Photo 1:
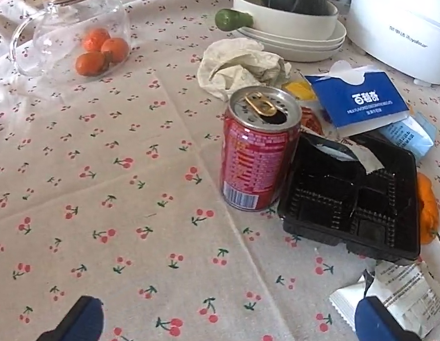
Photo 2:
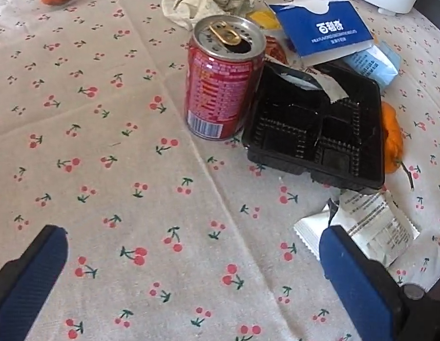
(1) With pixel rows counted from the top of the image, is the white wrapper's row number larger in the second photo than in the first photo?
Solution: No.
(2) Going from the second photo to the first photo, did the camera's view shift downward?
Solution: No.
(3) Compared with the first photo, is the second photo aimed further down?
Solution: Yes.
